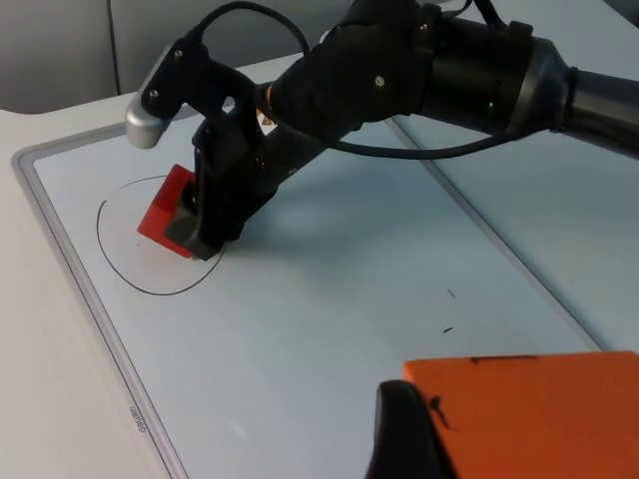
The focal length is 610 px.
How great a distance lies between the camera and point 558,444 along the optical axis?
101 mm

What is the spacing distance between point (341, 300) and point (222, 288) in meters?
0.107

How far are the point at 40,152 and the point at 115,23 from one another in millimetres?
181

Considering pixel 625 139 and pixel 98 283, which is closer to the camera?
pixel 625 139

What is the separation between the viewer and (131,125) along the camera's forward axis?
39.7 cm

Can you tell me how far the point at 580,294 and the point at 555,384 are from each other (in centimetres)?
53.4

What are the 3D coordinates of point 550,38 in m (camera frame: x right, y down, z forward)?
(0.323, -0.301, 0.875)

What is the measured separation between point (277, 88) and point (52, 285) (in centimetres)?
26.7

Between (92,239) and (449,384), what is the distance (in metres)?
0.490

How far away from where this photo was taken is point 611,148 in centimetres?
35.6

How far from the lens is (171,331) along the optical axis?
506 millimetres

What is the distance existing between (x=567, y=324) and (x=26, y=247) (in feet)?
1.617

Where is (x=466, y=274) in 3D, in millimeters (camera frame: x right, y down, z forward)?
(139, 23, 590)

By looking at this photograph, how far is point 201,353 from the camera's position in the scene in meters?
0.498

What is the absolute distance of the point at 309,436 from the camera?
47.2 centimetres

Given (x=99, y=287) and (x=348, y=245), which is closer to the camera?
(x=99, y=287)

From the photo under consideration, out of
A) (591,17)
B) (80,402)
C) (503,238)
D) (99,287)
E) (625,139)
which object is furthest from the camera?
(591,17)

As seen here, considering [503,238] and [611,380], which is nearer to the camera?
[611,380]

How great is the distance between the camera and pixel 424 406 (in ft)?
0.334

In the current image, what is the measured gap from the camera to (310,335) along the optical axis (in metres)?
0.523

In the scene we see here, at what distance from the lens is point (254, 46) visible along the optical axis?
80.5 cm

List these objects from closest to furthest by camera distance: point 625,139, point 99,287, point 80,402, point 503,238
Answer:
point 625,139 < point 80,402 < point 99,287 < point 503,238

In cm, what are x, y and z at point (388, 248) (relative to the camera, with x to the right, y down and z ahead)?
(6.4, -0.2, 59.4)
